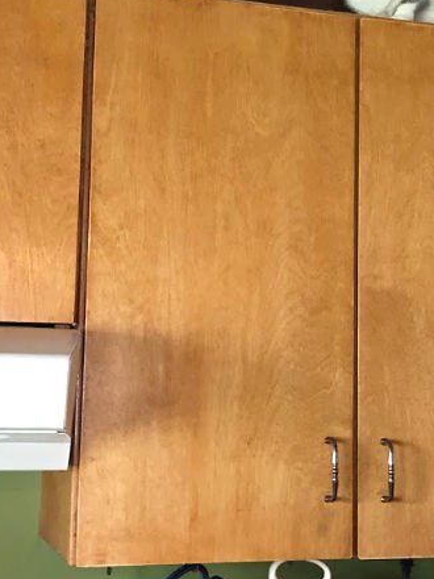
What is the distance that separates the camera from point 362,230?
166 cm

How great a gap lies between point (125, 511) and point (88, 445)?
103mm

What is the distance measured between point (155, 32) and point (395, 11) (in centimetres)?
43

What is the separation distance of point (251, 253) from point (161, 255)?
0.44ft

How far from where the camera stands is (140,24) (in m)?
1.61

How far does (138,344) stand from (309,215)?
0.32 m

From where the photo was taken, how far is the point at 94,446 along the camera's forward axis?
5.07 ft

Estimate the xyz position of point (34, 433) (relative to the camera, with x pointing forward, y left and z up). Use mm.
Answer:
(1411, 226, -179)

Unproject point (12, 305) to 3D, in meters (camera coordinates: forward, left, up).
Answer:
(1.53, 0.28, -0.02)

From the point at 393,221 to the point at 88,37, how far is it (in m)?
0.53

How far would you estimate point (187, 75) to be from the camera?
162 cm

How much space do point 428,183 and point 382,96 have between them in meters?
0.15

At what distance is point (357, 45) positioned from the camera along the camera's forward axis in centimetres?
169

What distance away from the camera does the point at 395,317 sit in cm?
166

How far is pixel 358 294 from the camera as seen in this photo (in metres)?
1.65

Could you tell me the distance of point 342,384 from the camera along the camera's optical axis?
5.36ft

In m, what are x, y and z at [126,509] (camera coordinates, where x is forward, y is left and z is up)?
(1.55, 0.12, -0.30)

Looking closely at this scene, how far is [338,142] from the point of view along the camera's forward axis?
166cm
